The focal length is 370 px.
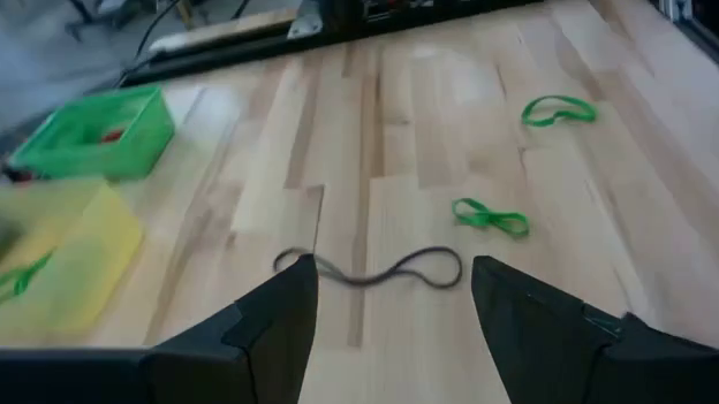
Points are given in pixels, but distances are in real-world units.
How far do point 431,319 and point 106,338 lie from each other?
0.258m

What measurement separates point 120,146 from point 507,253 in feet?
1.286

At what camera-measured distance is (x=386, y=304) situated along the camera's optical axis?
259mm

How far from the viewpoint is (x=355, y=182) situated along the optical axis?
345 millimetres

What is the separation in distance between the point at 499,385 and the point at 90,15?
4935mm

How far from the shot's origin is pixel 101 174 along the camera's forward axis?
0.427 m

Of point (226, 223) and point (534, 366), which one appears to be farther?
point (226, 223)

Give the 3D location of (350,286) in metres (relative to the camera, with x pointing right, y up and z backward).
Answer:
(-0.006, -0.062, -0.276)

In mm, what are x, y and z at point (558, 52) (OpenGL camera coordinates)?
(214, 162, -400)

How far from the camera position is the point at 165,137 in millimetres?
462

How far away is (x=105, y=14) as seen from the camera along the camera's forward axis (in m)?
3.726

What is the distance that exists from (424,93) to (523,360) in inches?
14.34

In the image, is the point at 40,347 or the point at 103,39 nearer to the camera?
the point at 40,347

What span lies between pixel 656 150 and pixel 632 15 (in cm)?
22.0

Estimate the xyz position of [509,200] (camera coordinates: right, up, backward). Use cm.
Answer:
(11.8, 0.1, -29.0)

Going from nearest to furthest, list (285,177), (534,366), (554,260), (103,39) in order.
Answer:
(534,366) < (554,260) < (285,177) < (103,39)

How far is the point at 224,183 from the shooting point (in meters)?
0.390

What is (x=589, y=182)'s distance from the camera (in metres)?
0.284

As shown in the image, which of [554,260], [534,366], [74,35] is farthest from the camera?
[74,35]

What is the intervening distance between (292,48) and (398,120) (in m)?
0.250

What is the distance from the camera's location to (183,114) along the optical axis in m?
0.509

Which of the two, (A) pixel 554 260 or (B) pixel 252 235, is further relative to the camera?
(B) pixel 252 235

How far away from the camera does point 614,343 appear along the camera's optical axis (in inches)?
2.30
